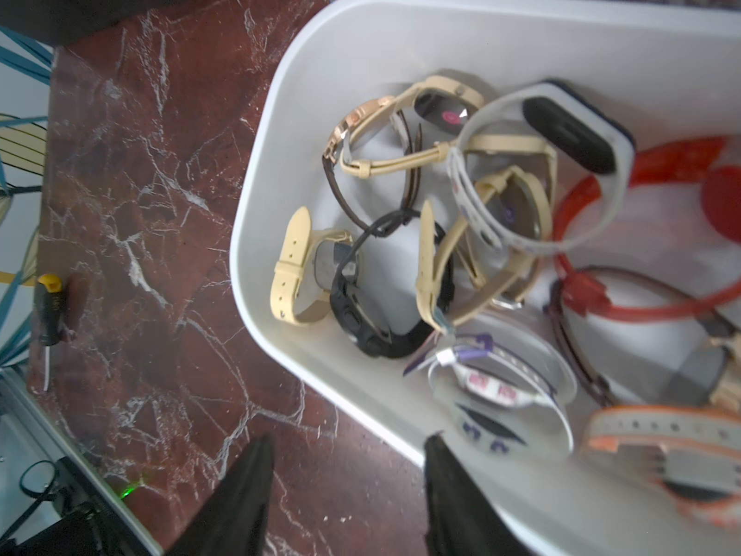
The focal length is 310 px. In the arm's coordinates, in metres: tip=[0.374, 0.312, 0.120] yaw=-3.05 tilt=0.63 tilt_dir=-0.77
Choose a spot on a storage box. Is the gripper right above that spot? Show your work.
Storage box: at (683, 72)
Spot straight below the gripper: (409, 375)
Gap right in the picture ≈ 0.096 m
Gap up in the picture ≈ 0.112 m
Picture right, in the arm's axes = (cos(yaw), sin(yaw)) = (cos(-3.05), sin(-3.05)) = (-0.996, -0.091)
Picture up, in the arm's axes = (-sin(yaw), cos(yaw)) = (0.091, -0.996)
Move = gap right × picture right + gap up × picture up = 0.096 × (-0.996, -0.091) + 0.112 × (0.091, -0.996) = (-0.085, -0.120) m
New position = tip + move = (0.374, 0.312) + (-0.085, -0.120) = (0.289, 0.192) m
Length of the move = √((-0.085)² + (-0.120)²) = 0.147 m
Lined up (within 0.02 m)? 0.147 ≥ 0.02, so no
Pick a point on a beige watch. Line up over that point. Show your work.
Beige watch: at (303, 238)
Spot straight below the gripper: (409, 375)
Gap right in the picture ≈ -0.048 m
Gap up in the picture ≈ 0.068 m
Picture right, in the arm's axes = (cos(yaw), sin(yaw)) = (cos(-3.05), sin(-3.05)) = (-0.996, -0.091)
Picture up, in the arm's axes = (-sin(yaw), cos(yaw)) = (0.091, -0.996)
Move = gap right × picture right + gap up × picture up = -0.048 × (-0.996, -0.091) + 0.068 × (0.091, -0.996) = (0.054, -0.063) m
New position = tip + move = (0.374, 0.312) + (0.054, -0.063) = (0.428, 0.249) m
Length of the move = √(0.054² + (-0.063)²) = 0.083 m
Lined up to begin with (within 0.02 m)? 0.083 ≥ 0.02, so no
